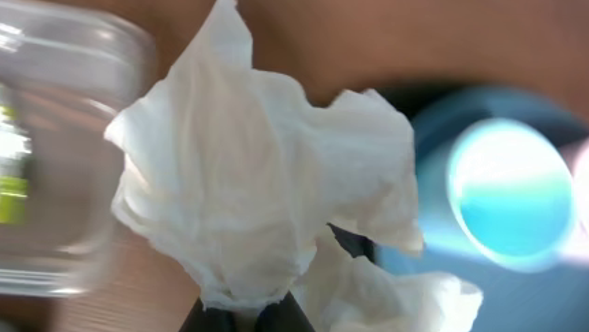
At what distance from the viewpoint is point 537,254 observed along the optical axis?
0.849ft

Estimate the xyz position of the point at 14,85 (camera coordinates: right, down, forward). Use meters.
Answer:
(-0.188, -0.054, 0.275)

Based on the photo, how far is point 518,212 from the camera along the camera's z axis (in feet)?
0.916

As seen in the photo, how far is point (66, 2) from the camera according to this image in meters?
0.298

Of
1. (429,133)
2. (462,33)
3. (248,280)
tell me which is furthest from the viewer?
(462,33)

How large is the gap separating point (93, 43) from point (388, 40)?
0.773 ft

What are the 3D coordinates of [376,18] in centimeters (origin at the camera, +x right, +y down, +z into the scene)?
(6.6, -12.1, 36.5)

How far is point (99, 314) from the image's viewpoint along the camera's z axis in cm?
26.8

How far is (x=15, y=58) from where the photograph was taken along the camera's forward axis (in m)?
0.271

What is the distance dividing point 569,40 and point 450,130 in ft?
0.615

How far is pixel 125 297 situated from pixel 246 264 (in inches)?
8.74

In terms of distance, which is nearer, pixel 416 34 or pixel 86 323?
pixel 86 323

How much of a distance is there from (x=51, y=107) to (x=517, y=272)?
34.9 centimetres

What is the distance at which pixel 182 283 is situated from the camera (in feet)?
0.936

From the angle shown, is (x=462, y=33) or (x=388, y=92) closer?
(x=388, y=92)

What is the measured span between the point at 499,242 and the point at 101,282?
0.768 feet

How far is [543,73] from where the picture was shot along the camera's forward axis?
0.398 metres

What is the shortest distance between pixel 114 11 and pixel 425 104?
24.9cm

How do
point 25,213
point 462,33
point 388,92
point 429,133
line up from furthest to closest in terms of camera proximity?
point 462,33
point 388,92
point 429,133
point 25,213

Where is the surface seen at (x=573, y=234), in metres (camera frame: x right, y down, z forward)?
(0.154, 0.037, 0.266)

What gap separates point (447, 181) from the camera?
258 millimetres

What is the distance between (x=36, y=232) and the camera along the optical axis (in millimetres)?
265

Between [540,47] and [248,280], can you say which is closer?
[248,280]
